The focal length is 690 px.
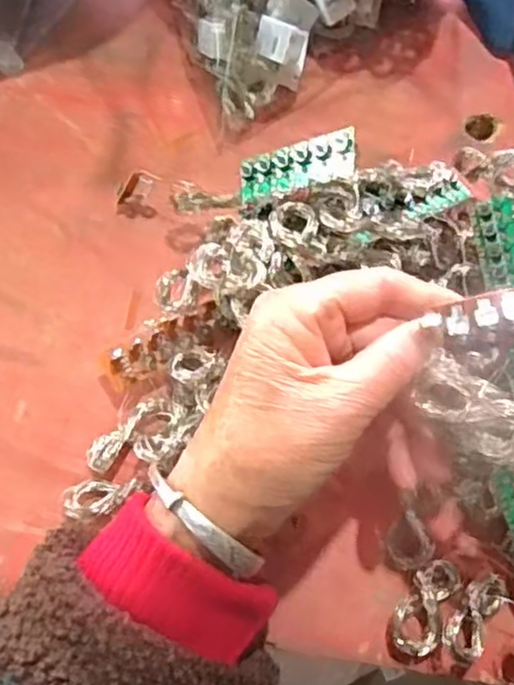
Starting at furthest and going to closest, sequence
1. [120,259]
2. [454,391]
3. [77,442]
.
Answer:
1. [120,259]
2. [77,442]
3. [454,391]

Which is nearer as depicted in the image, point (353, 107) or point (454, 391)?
point (454, 391)

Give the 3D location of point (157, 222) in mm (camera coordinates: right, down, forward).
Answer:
(-53, -63, 386)

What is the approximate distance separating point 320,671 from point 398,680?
0.477ft

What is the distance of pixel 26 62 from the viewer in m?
0.43

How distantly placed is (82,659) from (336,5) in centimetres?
36.5

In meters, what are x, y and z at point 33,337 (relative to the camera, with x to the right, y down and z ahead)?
(-0.114, -0.001, 0.361)

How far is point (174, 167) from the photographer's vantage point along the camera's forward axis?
0.41m

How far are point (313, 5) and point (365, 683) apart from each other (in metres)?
0.69

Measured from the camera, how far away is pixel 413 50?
431 mm

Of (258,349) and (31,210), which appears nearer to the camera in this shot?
(258,349)

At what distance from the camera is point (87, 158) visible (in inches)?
15.90

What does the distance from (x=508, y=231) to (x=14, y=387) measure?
0.25 m

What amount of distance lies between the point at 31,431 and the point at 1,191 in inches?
5.64

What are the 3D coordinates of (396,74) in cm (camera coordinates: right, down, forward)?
(8.5, -15.8, 42.5)

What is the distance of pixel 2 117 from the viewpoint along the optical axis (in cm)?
42.2

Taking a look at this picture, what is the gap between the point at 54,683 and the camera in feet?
0.75

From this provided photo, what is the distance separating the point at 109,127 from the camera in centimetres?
41.3

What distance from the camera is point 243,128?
15.94 inches

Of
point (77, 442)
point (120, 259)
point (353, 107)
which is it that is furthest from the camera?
point (353, 107)

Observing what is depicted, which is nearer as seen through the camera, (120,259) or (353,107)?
(120,259)

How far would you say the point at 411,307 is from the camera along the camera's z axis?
0.852 ft

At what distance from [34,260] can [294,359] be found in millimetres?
197
